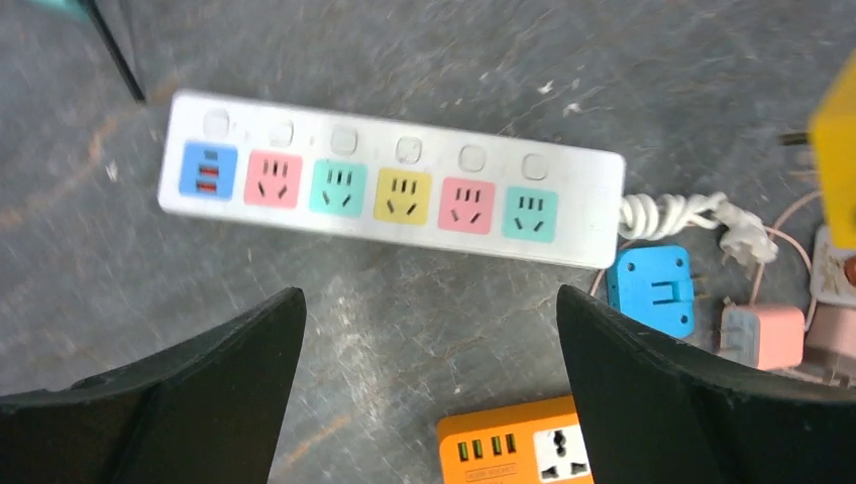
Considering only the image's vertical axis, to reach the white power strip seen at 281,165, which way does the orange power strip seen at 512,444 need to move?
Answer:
Up
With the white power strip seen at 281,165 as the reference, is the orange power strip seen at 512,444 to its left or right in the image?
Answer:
Right
